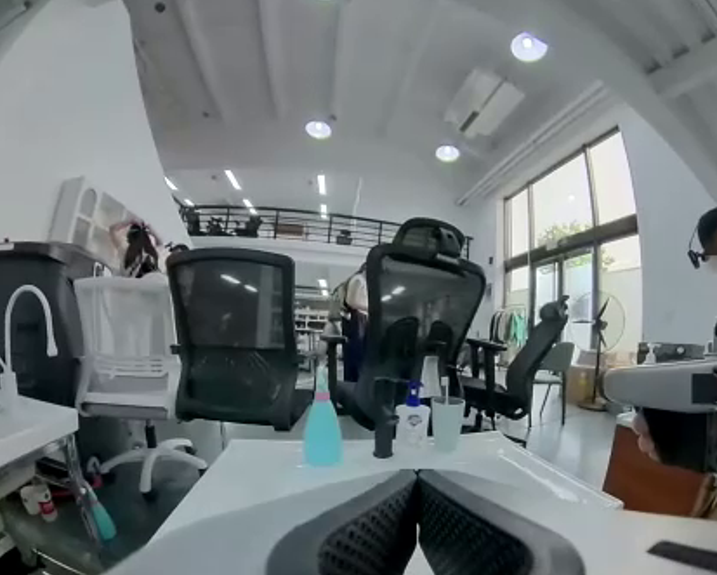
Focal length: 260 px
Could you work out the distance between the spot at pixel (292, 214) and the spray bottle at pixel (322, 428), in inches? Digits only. 241.6
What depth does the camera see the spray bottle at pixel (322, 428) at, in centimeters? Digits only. 48.0
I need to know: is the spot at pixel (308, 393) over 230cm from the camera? No.
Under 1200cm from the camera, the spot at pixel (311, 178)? Yes.
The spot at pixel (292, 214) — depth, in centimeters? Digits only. 612.1
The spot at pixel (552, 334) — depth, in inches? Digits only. 48.0
